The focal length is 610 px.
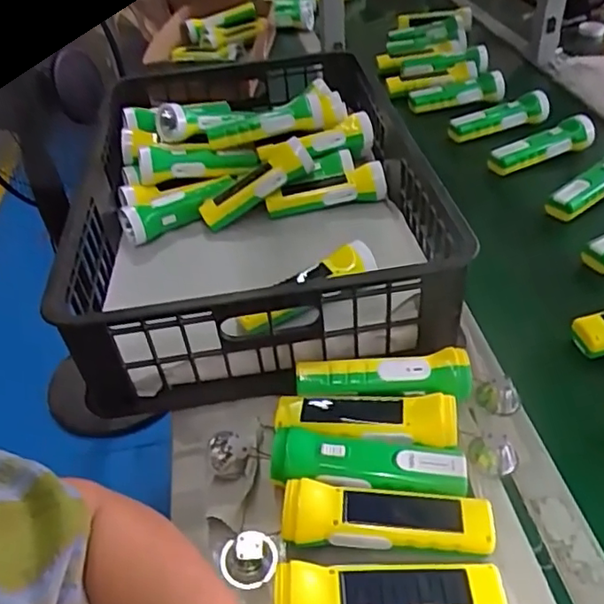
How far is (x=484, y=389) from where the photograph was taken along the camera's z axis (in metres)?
0.602

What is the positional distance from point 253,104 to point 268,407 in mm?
559

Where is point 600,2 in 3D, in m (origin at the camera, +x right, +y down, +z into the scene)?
(0.735, -0.737, 1.490)

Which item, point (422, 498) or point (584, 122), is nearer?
point (422, 498)

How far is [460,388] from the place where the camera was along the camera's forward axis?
58.3 cm

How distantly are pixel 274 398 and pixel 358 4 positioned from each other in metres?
1.403

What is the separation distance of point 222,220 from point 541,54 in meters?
1.048

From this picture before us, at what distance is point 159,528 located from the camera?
1.207ft

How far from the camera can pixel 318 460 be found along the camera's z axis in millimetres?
512

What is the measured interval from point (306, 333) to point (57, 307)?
22.5cm

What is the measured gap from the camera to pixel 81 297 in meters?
0.611

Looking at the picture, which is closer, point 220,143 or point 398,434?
point 398,434

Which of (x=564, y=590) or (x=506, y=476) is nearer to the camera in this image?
(x=564, y=590)

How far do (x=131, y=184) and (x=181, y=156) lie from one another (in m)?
0.080

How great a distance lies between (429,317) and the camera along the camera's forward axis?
59.5cm

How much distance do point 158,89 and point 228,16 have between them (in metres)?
0.412

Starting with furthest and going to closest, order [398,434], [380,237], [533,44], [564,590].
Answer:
[533,44] > [380,237] > [398,434] > [564,590]

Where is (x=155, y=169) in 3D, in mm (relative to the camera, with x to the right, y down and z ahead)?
(-202, -182, 834)

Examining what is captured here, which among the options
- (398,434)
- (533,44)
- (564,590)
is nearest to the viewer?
(564,590)

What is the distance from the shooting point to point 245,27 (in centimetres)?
126.5

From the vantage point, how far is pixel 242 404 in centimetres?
60.6

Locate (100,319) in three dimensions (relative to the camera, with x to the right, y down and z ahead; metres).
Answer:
(-0.175, 0.015, 0.525)

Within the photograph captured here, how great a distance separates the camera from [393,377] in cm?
57.5
